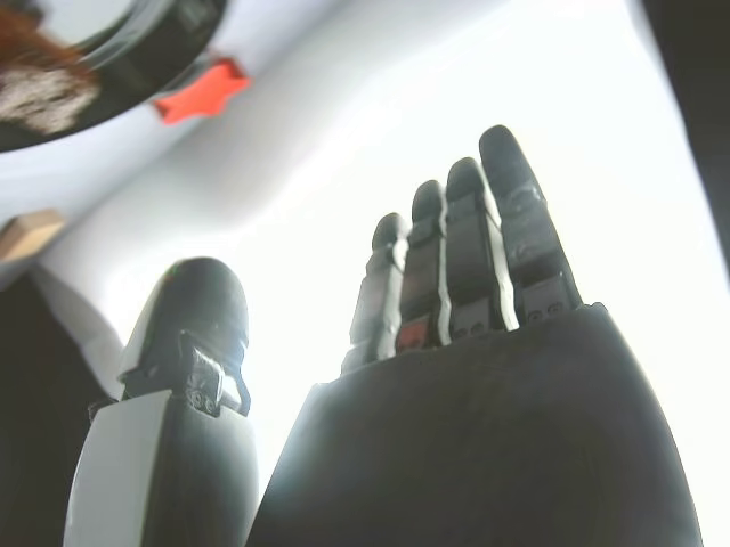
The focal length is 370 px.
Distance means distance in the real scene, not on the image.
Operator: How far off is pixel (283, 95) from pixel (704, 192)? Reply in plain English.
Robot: Close to 12.0 inches.
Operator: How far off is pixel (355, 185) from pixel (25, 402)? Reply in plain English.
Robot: Close to 21.2 inches.
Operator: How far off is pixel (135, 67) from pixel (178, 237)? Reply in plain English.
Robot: Close to 8.0 inches.
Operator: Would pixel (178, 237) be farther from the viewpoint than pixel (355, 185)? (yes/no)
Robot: yes
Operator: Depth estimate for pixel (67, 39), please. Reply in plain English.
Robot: 5.9 inches from the camera.
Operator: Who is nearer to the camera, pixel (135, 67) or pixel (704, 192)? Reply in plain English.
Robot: Pixel (135, 67) is closest.
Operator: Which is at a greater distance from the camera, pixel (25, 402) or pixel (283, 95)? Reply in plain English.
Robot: Pixel (25, 402), it's more distant.
